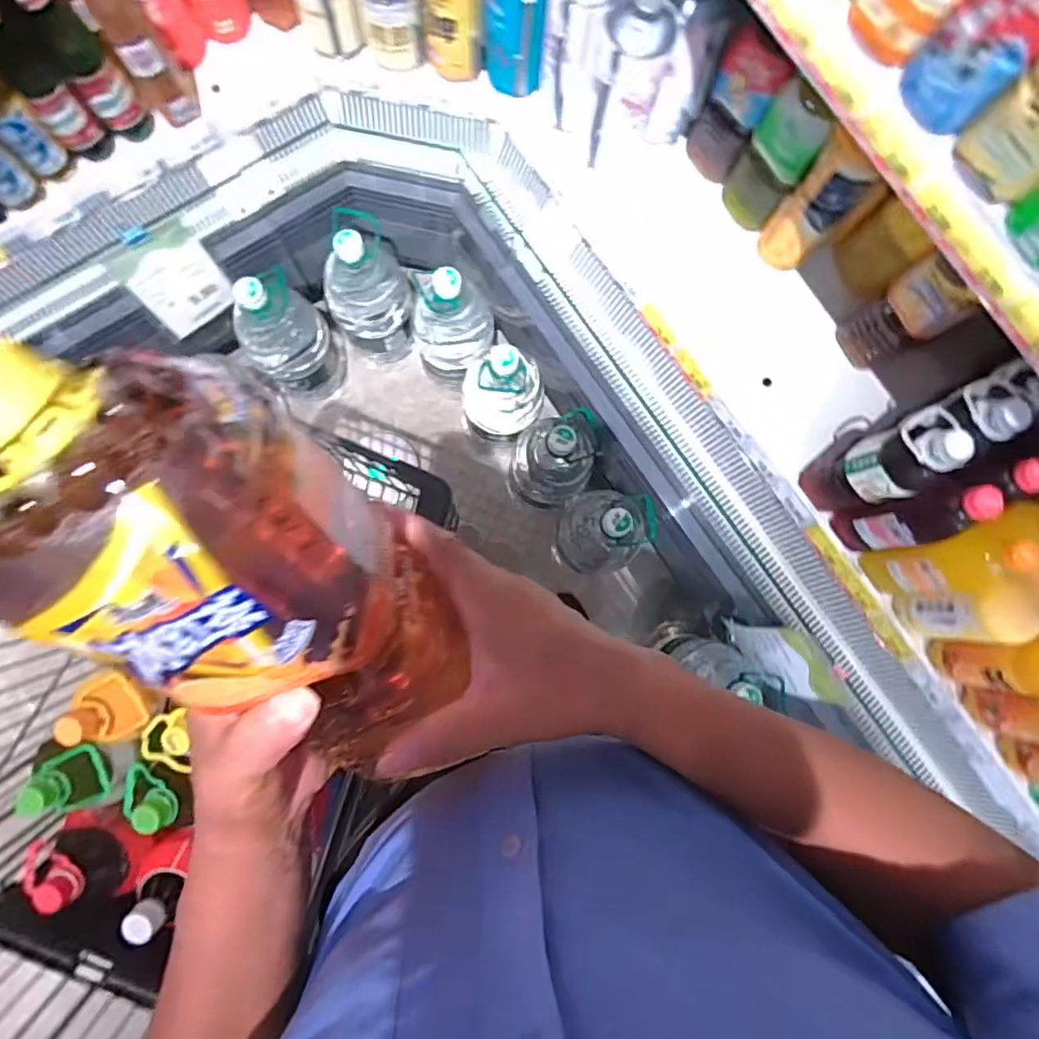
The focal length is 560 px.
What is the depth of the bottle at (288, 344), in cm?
118.1
